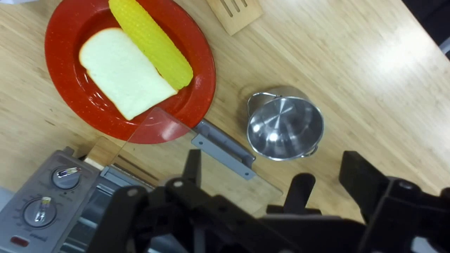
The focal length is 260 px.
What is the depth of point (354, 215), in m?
0.590
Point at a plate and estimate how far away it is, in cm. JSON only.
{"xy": [82, 17], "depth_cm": 35.8}
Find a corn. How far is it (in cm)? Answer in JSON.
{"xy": [142, 30], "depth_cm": 32.6}
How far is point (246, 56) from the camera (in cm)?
39.5
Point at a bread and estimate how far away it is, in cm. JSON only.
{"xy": [122, 72], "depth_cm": 39.4}
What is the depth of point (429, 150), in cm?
48.1
